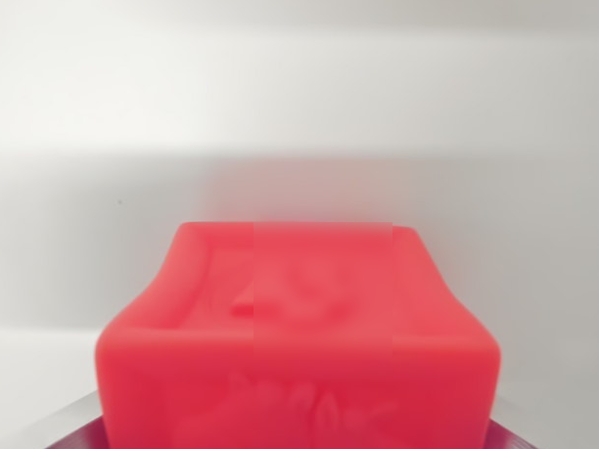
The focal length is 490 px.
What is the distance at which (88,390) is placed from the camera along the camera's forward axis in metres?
0.137

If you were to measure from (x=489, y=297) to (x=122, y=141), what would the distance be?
0.324 feet

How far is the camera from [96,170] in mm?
120

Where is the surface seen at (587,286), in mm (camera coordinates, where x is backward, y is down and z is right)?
(-126, 16, 73)

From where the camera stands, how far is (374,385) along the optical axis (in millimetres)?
69

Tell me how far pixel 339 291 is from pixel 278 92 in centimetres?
5.3

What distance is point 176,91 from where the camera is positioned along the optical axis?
0.114 metres

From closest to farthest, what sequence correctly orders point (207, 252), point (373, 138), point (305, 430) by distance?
point (305, 430) < point (207, 252) < point (373, 138)

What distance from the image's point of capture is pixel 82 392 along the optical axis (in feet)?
0.450

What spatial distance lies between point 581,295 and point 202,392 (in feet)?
0.338

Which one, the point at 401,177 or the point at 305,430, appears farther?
the point at 401,177

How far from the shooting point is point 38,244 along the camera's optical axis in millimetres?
125

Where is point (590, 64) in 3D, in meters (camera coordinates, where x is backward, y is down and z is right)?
(-0.111, -0.036, 0.065)

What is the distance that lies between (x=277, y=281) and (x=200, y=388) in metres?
0.023

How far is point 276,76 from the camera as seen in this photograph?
11.3 cm

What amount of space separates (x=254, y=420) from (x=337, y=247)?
3.8cm

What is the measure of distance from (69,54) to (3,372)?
8.6 cm

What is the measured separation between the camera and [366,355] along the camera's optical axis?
67 mm

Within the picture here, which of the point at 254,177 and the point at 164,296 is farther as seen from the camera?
the point at 254,177

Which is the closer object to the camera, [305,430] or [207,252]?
[305,430]

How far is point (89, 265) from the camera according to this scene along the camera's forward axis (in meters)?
0.127

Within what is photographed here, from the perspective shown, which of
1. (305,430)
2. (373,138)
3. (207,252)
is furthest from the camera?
(373,138)

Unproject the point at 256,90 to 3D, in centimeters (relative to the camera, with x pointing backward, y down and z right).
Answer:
(-11.4, -3.1, -1.0)
